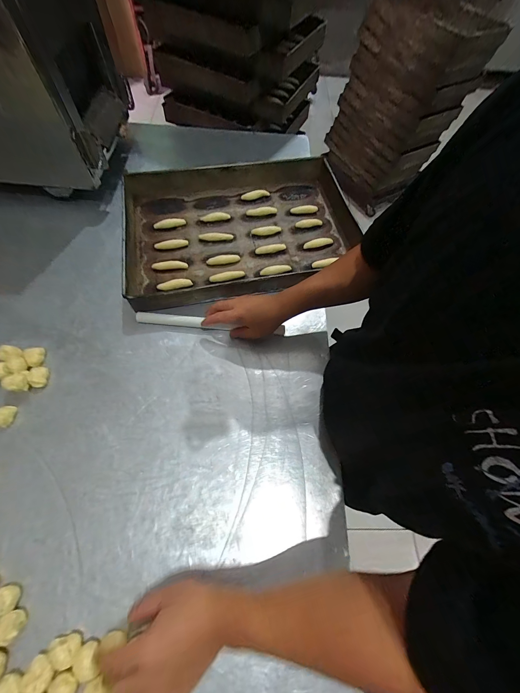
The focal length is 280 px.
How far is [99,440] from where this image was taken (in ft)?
1.464

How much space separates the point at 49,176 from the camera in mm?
613

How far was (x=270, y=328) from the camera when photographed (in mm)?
489

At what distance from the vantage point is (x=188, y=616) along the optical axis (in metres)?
0.305

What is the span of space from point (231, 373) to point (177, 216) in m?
0.418

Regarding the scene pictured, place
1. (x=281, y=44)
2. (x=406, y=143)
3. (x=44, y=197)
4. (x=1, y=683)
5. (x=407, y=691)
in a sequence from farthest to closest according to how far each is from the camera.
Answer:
(x=406, y=143) > (x=281, y=44) > (x=44, y=197) > (x=1, y=683) > (x=407, y=691)

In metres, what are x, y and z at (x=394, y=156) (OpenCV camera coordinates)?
(0.729, -1.032, 1.496)

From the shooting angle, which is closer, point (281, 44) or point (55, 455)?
point (55, 455)

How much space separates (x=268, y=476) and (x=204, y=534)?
0.121 metres

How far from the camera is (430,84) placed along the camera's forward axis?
1211 mm

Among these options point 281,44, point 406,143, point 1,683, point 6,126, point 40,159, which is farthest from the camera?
point 406,143

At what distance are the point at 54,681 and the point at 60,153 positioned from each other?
0.820 metres

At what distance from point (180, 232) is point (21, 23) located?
0.357 metres

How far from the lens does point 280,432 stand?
466 mm

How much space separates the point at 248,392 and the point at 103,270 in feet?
1.432

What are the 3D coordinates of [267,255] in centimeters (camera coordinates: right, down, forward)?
(1.8, -20.9, 63.3)

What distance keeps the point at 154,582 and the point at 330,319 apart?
0.569 m

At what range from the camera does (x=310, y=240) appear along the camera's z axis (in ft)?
2.123

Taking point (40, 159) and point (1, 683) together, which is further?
point (40, 159)

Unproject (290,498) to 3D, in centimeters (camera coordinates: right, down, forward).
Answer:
(4.8, 23.6, 42.9)

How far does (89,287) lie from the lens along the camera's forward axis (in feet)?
1.921

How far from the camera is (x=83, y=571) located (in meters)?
0.371

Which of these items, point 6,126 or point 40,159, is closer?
point 6,126
